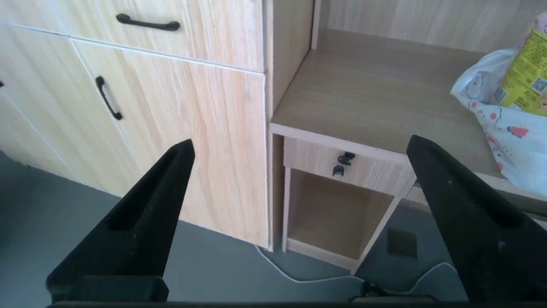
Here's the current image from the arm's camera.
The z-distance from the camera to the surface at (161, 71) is 55.9 centimeters.
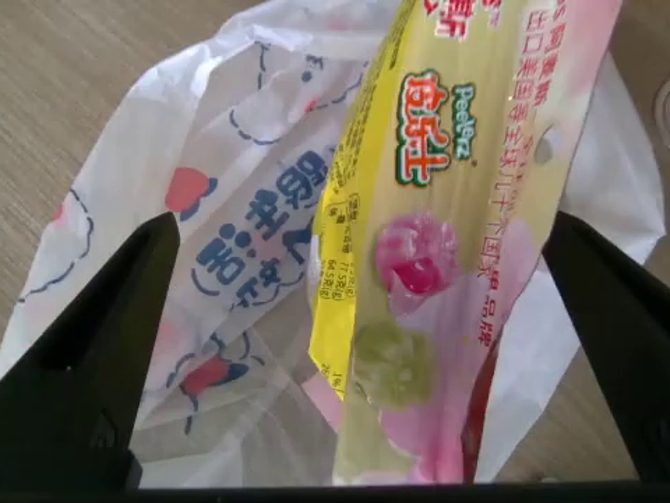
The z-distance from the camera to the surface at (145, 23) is 26.3 centimeters.
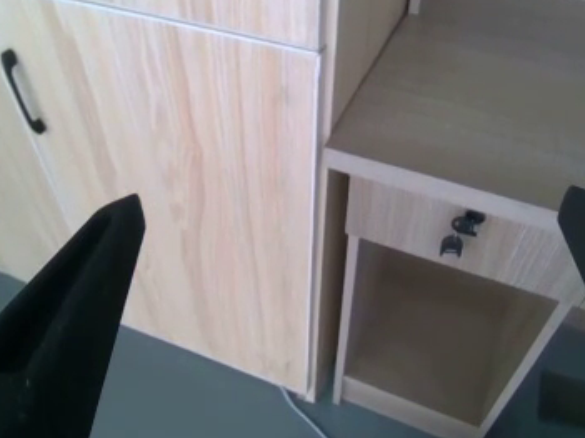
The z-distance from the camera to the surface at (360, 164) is 57.3 centimeters.
